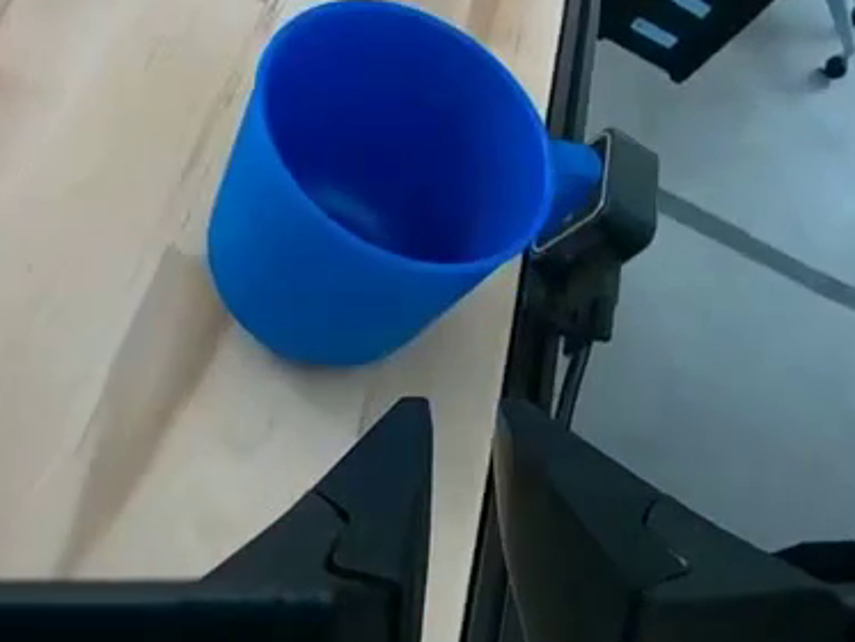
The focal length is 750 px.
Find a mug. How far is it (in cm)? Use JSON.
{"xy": [365, 186], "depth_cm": 27.6}
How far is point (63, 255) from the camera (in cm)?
23.8
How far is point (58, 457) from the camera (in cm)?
21.4
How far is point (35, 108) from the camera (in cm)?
25.5
